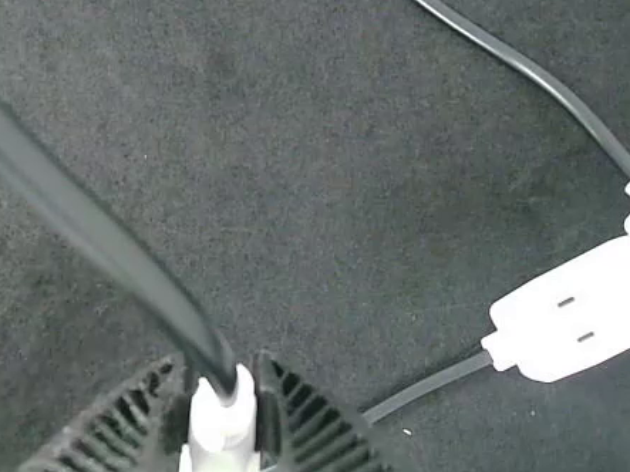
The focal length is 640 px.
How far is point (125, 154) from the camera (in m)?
0.225
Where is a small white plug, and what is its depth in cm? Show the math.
Pixel: (219, 449)
Endpoints: (188, 438), (255, 438)
Apparent span = 255 - 188 = 67 px
True span ≈ 1.2 cm
Distance = focal length × true span / apparent span = 640 × 1.2 / 67 = 11.5 cm
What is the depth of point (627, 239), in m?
0.197
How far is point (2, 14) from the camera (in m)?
0.231
